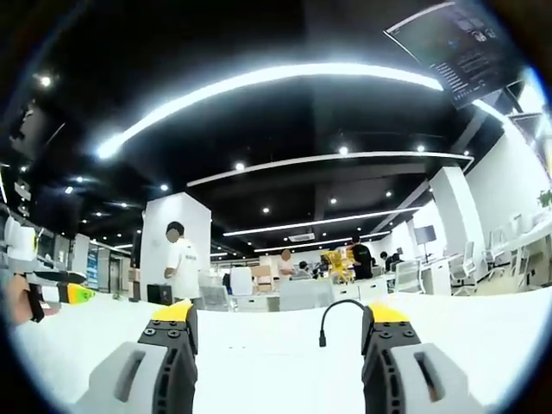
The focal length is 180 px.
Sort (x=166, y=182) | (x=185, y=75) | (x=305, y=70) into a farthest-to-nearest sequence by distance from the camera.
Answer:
(x=166, y=182) > (x=185, y=75) > (x=305, y=70)

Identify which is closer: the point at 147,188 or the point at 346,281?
the point at 346,281

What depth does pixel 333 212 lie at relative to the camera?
5.279 meters

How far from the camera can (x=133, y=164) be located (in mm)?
2491

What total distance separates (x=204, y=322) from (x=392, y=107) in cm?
312.7

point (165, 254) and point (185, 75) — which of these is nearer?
point (185, 75)

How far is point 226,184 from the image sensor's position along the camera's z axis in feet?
11.538

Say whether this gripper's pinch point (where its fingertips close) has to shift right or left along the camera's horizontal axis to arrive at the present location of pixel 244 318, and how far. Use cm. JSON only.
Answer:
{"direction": "left", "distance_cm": 17.7}

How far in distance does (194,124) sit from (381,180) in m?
4.019

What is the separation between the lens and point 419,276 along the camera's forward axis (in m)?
1.844

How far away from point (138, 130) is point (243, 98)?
52.80 inches

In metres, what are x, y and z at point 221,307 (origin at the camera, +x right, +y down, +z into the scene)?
(-0.806, 1.234, 2.255)

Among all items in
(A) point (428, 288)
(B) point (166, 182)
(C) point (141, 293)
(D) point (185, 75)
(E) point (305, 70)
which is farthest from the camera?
(B) point (166, 182)

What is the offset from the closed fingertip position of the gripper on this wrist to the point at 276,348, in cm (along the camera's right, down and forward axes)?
(-1.7, 26.6, 24.6)

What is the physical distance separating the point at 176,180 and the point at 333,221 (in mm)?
4230

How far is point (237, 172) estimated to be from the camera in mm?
2857

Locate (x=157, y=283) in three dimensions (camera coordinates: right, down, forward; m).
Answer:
(-2.004, 1.056, 2.393)

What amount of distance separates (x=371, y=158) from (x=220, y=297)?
3.484 m

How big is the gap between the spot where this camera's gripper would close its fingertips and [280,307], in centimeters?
138.5

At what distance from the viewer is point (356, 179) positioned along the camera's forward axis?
3.485 m

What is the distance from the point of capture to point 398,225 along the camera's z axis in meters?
5.720

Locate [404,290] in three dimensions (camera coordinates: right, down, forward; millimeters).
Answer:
(1659, 934, 1850)

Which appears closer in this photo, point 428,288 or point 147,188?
point 428,288

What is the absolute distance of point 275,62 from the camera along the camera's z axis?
142.7 centimetres

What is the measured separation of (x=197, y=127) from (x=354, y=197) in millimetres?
3981

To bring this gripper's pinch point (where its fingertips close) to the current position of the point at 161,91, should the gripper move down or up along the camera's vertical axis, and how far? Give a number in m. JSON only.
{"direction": "up", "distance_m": 1.635}

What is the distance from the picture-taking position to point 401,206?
16.225ft
